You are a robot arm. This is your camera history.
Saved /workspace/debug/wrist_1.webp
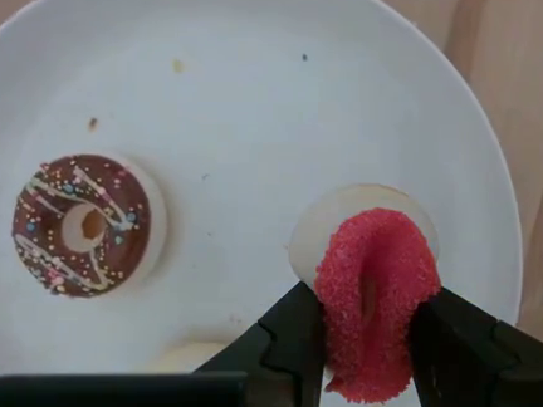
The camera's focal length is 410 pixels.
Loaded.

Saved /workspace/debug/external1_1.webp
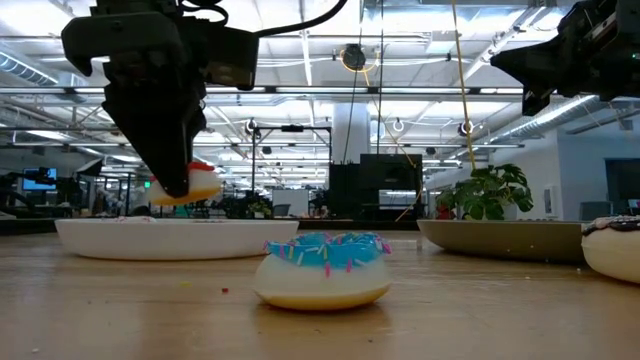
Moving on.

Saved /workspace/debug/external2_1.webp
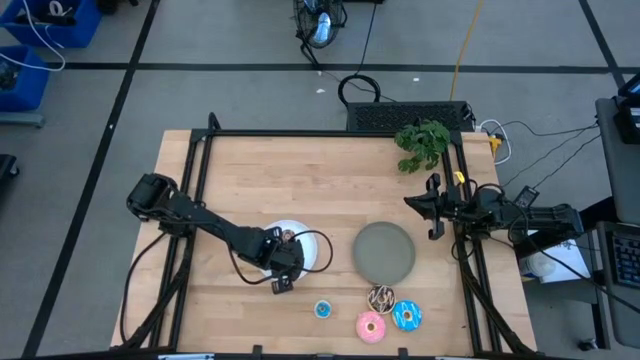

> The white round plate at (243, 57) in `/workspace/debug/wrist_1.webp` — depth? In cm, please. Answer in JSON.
{"estimate_cm": 14.5}
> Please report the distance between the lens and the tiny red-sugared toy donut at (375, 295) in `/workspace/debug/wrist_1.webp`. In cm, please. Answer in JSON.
{"estimate_cm": 9.1}
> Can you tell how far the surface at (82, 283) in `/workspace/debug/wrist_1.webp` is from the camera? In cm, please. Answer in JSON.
{"estimate_cm": 13.5}
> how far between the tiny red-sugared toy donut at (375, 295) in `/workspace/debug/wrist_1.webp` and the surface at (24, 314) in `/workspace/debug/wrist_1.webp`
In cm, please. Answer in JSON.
{"estimate_cm": 13.0}
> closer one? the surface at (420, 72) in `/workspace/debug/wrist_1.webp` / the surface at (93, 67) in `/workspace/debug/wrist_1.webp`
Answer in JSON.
{"estimate": "surface at (420, 72) in `/workspace/debug/wrist_1.webp`"}
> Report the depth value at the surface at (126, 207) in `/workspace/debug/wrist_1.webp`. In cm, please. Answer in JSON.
{"estimate_cm": 13.3}
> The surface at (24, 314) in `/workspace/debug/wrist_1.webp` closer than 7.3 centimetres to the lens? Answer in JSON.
{"estimate": false}
